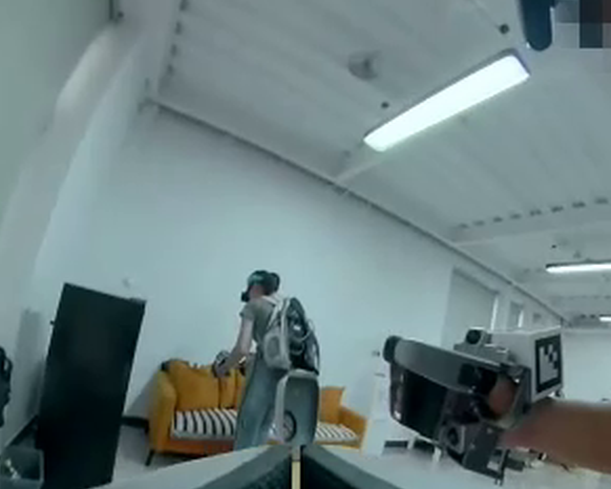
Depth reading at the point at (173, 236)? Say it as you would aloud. Two hundred fifty-five centimetres.
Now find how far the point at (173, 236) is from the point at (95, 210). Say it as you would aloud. Sixty-seven centimetres.
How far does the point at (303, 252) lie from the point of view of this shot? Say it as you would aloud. Three hundred seven centimetres.
